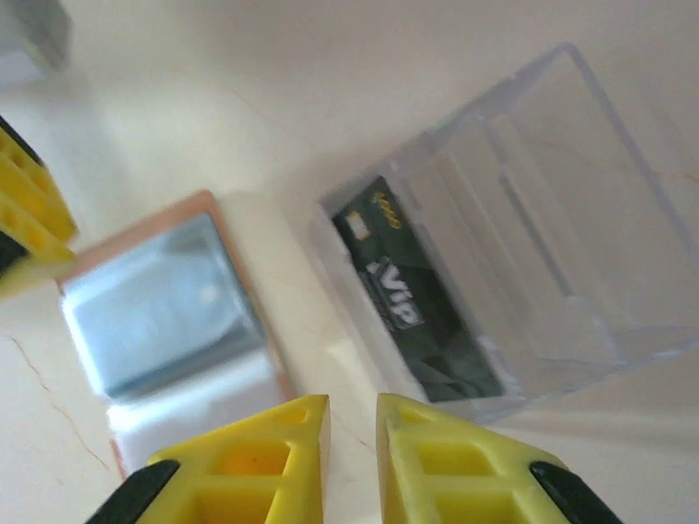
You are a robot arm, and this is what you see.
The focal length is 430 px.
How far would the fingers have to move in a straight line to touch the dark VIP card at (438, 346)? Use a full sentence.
The separation between the fingertips and the dark VIP card at (438, 346) measures 9 centimetres.
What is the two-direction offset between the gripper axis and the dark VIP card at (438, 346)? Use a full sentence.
Aligning the claw with the dark VIP card at (438, 346) in gripper coordinates takes 3 centimetres right and 4 centimetres down.
